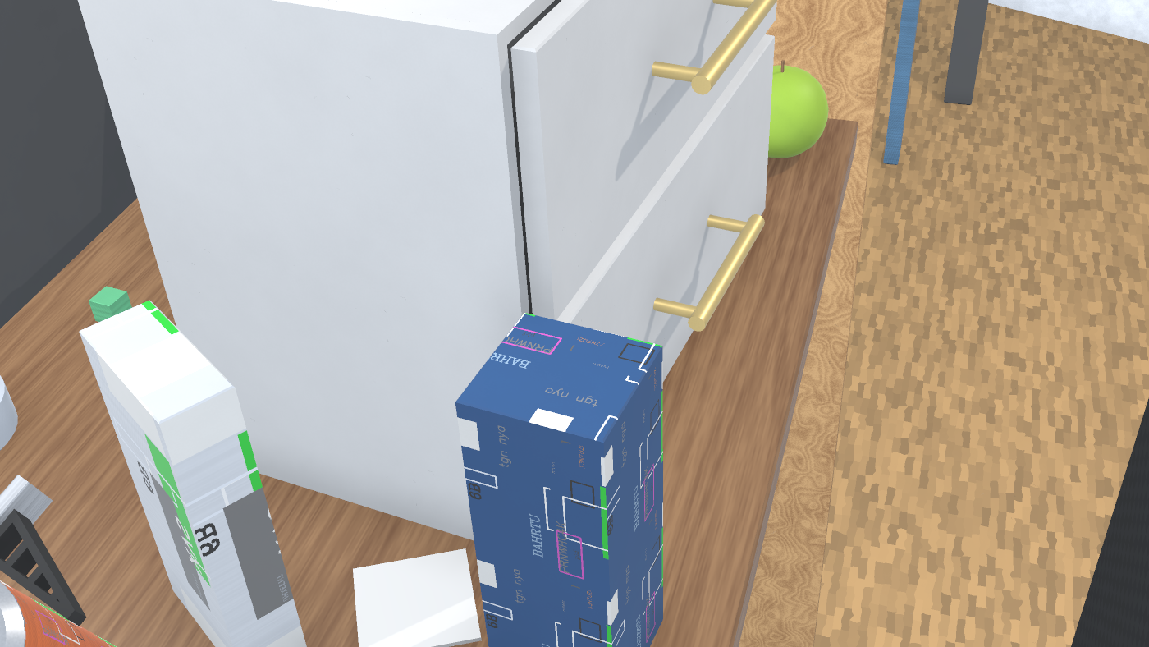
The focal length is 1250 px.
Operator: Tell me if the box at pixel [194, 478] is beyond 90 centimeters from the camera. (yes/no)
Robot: no
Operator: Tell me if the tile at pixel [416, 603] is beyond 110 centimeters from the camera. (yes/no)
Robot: no
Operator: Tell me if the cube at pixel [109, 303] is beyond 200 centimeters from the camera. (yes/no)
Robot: no
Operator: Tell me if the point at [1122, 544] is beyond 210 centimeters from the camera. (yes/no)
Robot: no
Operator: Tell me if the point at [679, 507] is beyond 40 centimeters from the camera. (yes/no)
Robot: yes
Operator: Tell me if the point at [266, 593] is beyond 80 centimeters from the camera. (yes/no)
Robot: no
